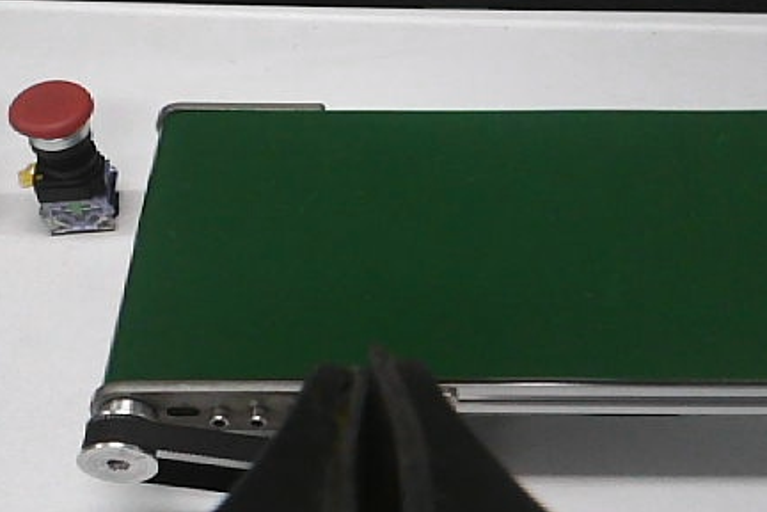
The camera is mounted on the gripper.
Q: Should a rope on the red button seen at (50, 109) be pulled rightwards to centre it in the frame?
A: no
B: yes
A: B
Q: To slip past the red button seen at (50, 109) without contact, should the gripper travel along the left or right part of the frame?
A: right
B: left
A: A
